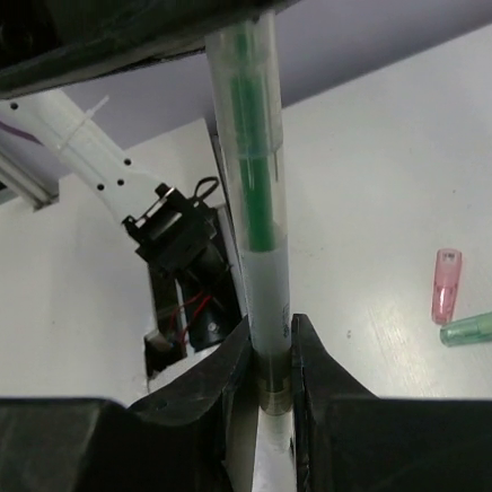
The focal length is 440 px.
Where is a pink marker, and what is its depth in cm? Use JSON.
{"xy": [448, 265], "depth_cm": 48.0}
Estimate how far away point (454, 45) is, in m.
0.67
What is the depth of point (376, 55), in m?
0.72
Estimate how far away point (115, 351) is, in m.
0.55
